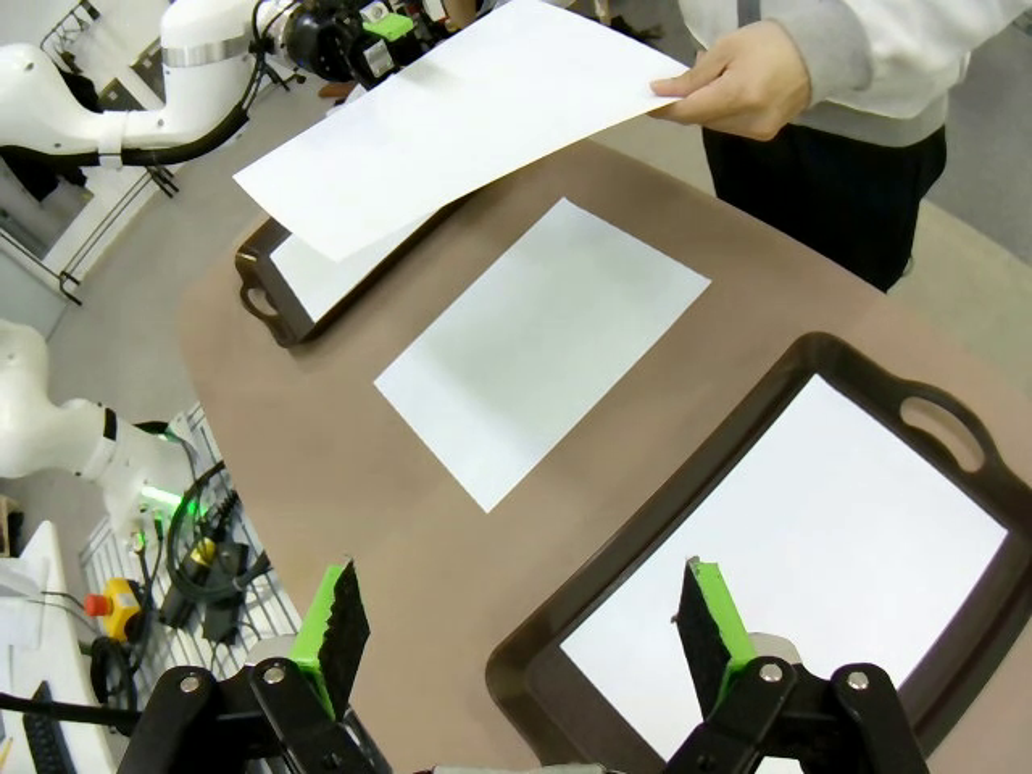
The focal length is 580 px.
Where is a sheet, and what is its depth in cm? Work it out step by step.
Position in the image: (557, 321)
Endpoints: (429, 449), (636, 238)
Size in the image = √((636 − 429)² + (449 − 238)²) = 296 px
Physical size ≈ 29.5 cm
Distance = focal length × physical size ÷ size in the image = 580 × 29.5 ÷ 296 = 57.8 cm
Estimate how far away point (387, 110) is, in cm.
39.2
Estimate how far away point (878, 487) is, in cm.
37.9
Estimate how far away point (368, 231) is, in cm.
33.3
